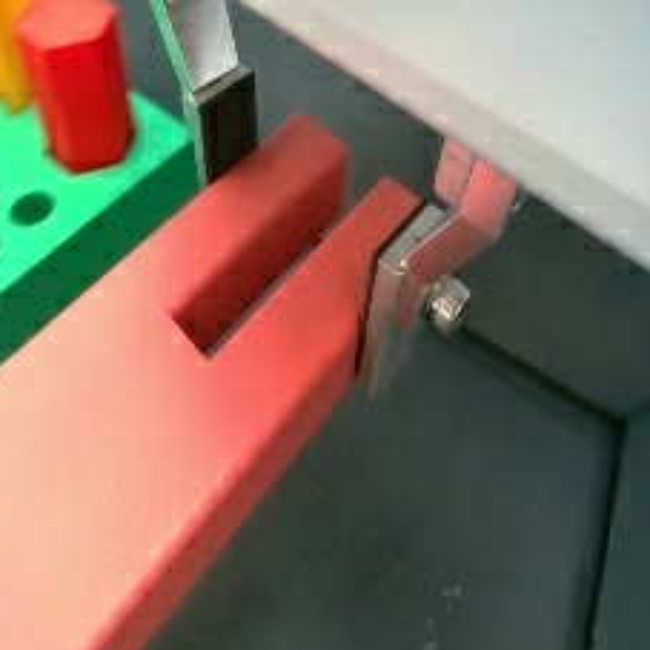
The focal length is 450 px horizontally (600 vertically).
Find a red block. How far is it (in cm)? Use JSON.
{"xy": [73, 58], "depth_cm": 21.4}
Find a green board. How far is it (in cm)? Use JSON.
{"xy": [10, 239], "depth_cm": 22.0}
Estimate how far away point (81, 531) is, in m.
0.101
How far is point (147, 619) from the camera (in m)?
0.103
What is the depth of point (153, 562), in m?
0.099
